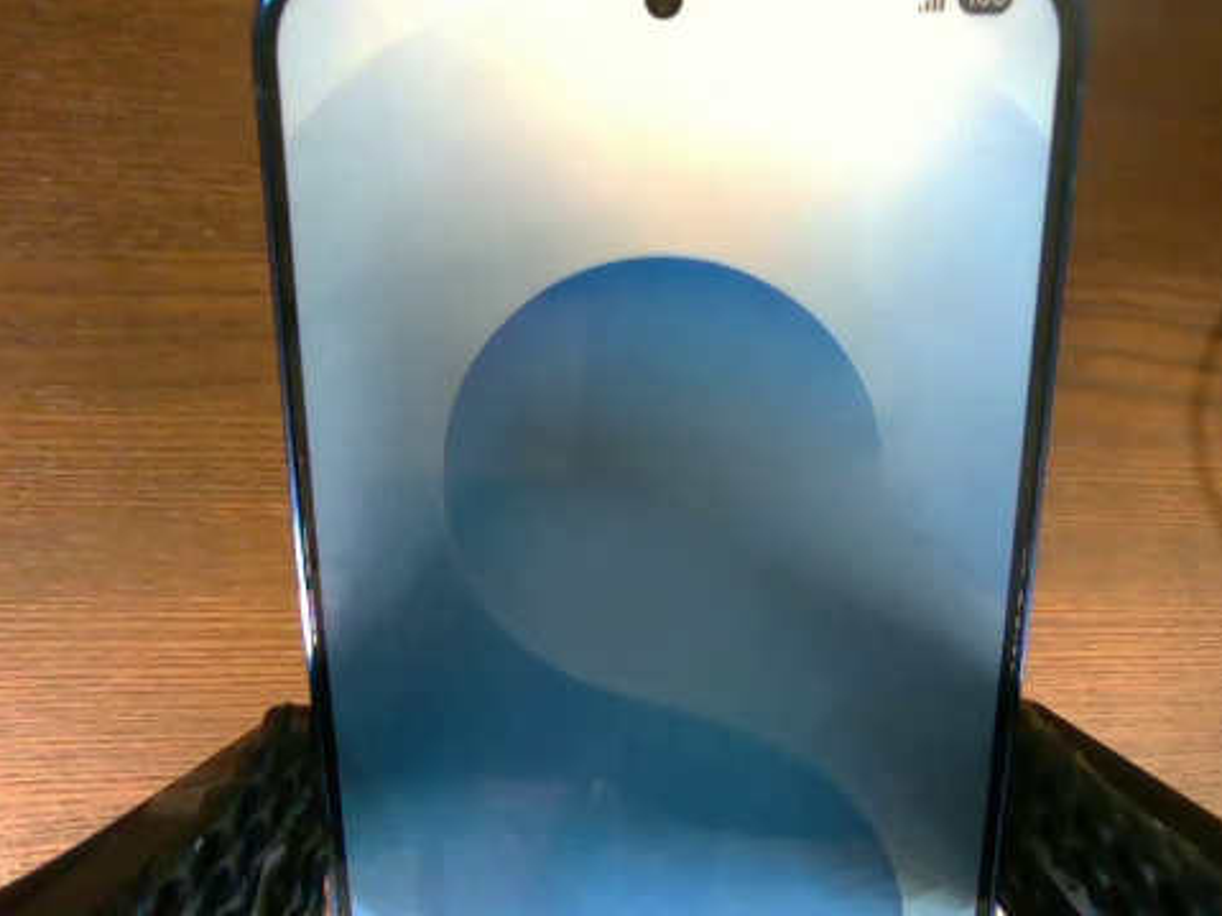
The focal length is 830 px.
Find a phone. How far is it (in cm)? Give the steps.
Position in the image: (672, 223)
Edges: (292, 456), (1042, 456)
Size in pixels = 1042 - 292 = 750 px
Real size ~ 7.3 cm
Depth = focal length * real size / size in pixels = 830 * 7.3 / 750 = 8.1 cm
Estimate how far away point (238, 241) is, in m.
0.196
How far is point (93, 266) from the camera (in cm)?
19.0
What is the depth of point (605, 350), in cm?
7.7
